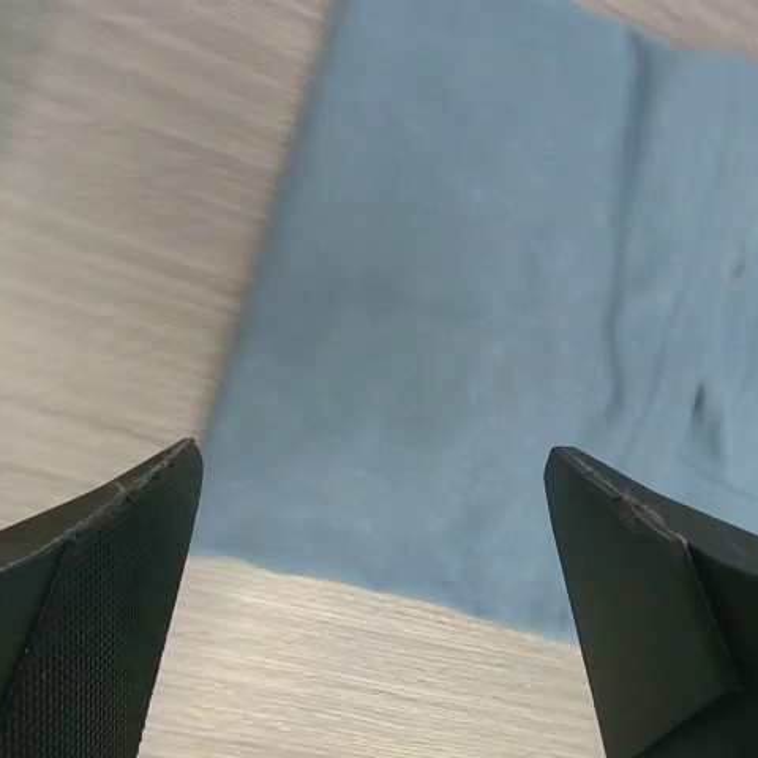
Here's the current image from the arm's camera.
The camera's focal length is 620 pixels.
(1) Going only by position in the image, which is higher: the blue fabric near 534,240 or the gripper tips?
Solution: The blue fabric near 534,240 is higher in the image.
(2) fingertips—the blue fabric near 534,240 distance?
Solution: 15.6 centimetres in a straight line.
